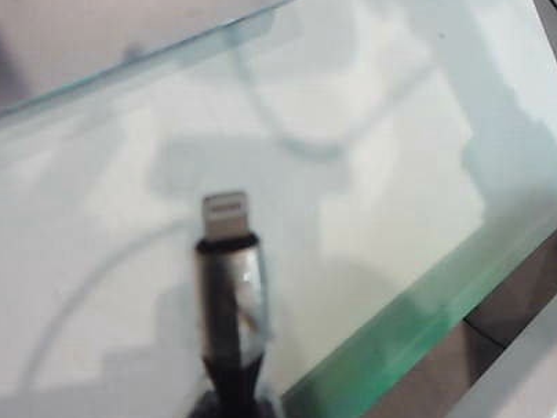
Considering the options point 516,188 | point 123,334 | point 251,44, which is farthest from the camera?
point 516,188

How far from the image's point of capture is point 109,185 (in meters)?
0.25

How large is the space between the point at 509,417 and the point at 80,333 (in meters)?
0.17

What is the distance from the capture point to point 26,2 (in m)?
0.22

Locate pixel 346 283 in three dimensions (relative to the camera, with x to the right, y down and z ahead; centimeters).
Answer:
(3.3, 3.6, 30.4)

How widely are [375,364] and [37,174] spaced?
0.18 metres

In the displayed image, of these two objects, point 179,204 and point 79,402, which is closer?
point 79,402

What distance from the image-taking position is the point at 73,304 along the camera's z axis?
23.6cm

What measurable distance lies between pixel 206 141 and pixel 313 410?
129mm

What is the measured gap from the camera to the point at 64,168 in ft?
0.78

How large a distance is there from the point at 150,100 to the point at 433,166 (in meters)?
0.16

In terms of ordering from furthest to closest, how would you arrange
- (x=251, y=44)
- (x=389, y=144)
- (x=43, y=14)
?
(x=389, y=144) > (x=251, y=44) > (x=43, y=14)

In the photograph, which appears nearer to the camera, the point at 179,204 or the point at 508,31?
the point at 179,204

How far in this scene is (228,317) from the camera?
0.09 meters

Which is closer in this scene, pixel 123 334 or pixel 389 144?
pixel 123 334

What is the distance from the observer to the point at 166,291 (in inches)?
10.04

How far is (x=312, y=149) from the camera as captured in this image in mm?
299

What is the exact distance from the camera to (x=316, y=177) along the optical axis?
0.30 meters

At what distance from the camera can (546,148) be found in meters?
0.40

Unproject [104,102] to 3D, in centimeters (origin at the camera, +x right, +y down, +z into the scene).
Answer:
(-6.9, -4.2, 24.6)

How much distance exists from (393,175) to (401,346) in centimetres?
8.7

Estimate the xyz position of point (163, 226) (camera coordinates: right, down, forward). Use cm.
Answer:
(-4.7, 0.7, 25.6)

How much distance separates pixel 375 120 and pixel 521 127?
120 millimetres
